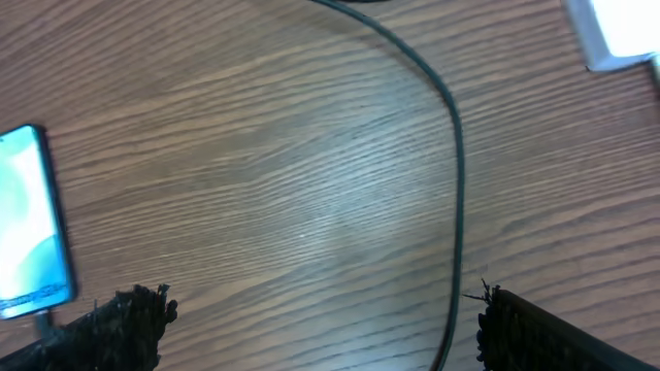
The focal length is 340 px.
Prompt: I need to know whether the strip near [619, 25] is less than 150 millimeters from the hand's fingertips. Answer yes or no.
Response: No

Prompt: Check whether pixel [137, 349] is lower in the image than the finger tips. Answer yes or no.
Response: Yes

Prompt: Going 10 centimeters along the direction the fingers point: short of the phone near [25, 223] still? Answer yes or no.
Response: Yes

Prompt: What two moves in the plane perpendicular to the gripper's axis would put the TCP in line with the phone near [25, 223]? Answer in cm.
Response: Left: 26.2 centimeters, then down: 7.9 centimeters

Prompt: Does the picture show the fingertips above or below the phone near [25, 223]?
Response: Below

